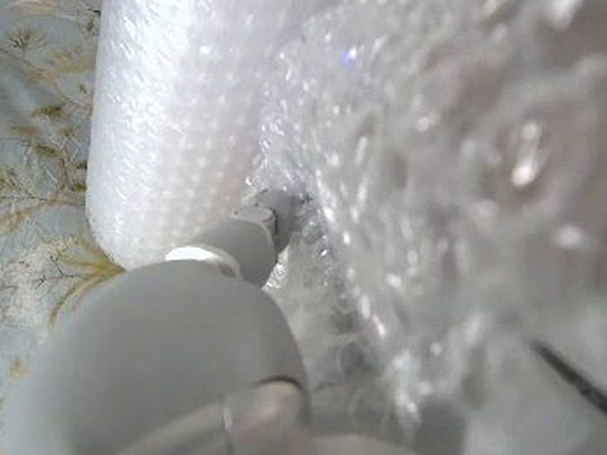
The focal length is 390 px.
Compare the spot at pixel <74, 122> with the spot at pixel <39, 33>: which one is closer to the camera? the spot at pixel <74, 122>
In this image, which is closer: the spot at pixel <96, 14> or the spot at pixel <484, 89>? the spot at pixel <484, 89>
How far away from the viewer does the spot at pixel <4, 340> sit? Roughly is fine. ~0.50 metres
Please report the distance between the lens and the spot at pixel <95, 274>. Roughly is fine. ~0.55 metres
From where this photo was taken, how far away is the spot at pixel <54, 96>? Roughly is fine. ~0.76 metres
